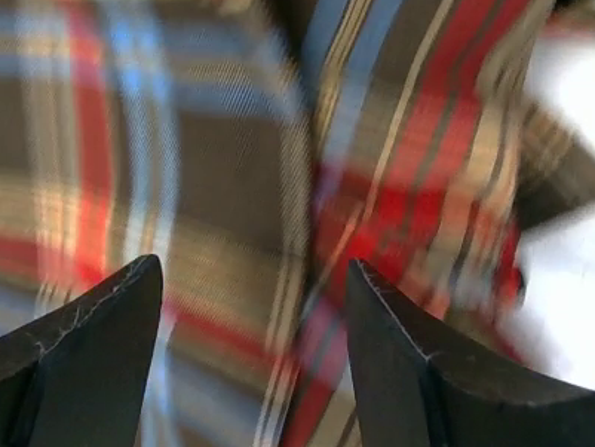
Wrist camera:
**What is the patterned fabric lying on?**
a white surface

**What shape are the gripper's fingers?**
They are long and tapered, narrowing to blunt tips.

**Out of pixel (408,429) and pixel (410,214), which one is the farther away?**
That's pixel (410,214).

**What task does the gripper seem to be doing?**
handling or reaching for cloth

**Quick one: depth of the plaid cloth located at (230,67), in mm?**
Around 161 millimetres.

